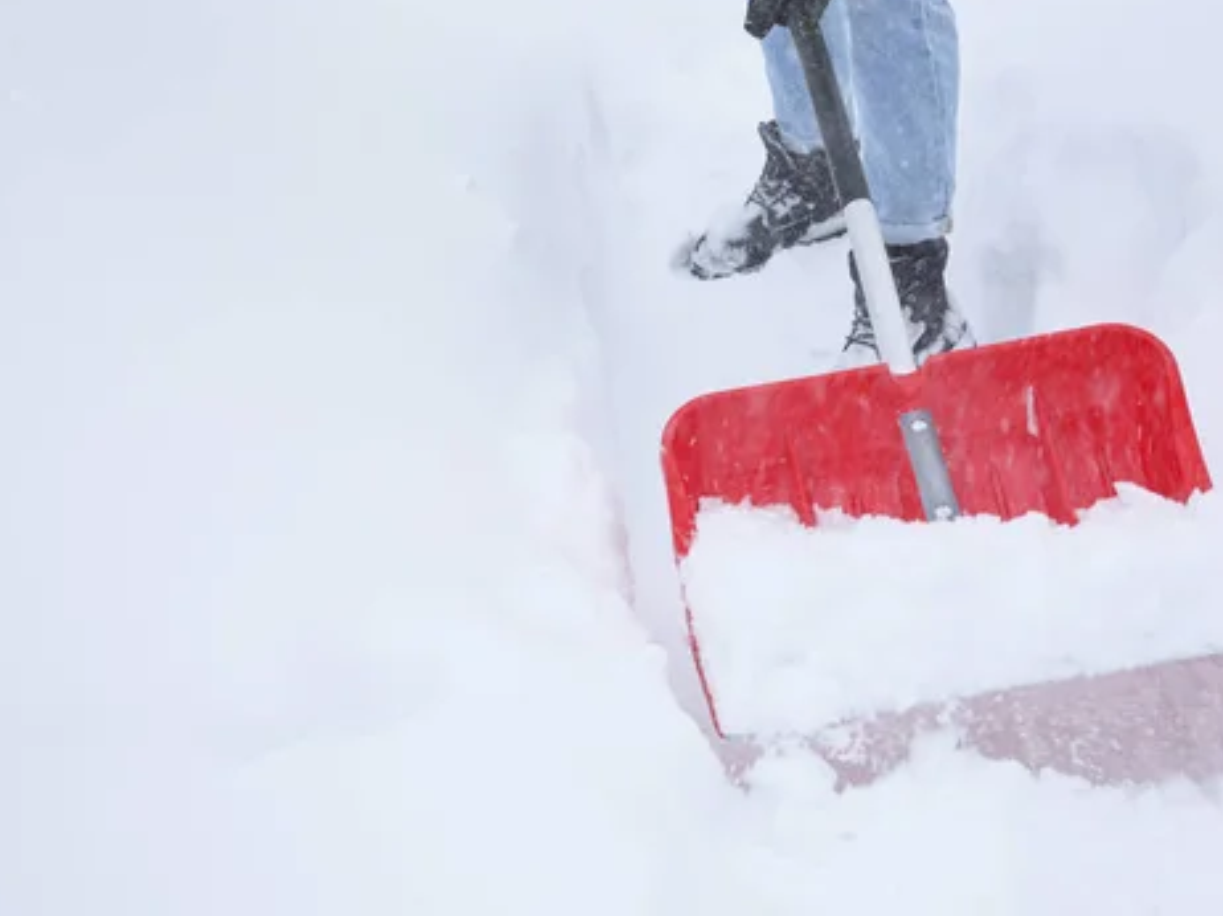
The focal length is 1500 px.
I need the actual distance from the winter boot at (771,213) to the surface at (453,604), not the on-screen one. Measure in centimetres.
68.1 centimetres.

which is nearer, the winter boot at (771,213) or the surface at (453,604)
The surface at (453,604).

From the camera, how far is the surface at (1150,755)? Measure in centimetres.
121.8 centimetres.

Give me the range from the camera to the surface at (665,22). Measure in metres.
2.021 metres.

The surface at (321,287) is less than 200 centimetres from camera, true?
Yep.

